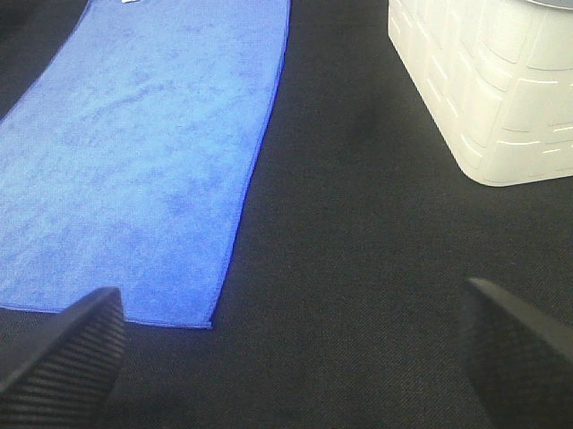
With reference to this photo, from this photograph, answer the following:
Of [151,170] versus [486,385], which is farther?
[151,170]

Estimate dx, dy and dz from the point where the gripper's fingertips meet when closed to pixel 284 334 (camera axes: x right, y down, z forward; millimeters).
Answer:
(-2, 78, 242)

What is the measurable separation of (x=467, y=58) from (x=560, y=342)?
313 millimetres

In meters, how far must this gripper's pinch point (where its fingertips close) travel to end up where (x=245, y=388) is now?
0.247

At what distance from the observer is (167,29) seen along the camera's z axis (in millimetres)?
637

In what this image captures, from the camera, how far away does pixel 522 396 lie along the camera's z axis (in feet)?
0.303

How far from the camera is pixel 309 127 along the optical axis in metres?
0.508

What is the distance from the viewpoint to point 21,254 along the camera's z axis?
0.422m

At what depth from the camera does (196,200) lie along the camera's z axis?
452mm

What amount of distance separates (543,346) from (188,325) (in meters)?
0.324

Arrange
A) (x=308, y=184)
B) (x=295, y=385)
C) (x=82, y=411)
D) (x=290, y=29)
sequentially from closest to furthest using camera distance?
(x=82, y=411)
(x=295, y=385)
(x=308, y=184)
(x=290, y=29)

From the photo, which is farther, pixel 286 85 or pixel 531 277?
pixel 286 85

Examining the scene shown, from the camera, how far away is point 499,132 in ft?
1.166

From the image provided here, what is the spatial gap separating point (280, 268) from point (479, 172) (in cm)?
20.0

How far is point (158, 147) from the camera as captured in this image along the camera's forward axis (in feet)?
1.629

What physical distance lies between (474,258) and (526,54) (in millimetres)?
179

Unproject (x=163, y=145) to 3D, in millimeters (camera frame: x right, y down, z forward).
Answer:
(-137, -60, 499)

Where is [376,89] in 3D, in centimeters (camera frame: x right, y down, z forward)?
(10.8, -13.2, 54.1)

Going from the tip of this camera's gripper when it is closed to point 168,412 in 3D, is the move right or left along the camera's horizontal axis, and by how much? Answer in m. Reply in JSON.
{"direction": "left", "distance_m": 0.087}

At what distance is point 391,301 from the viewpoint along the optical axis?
37.5cm

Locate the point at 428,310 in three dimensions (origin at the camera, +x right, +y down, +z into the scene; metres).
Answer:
(0.116, 0.091, 0.368)

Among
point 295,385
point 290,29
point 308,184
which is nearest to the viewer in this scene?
point 295,385

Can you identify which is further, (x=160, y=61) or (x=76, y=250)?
(x=160, y=61)

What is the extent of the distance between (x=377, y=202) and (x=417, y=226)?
4.5cm

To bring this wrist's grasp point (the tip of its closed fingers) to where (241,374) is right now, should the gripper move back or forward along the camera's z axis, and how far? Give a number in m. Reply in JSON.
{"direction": "forward", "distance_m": 0.225}

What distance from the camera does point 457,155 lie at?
432 millimetres

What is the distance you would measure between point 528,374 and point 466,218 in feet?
1.157
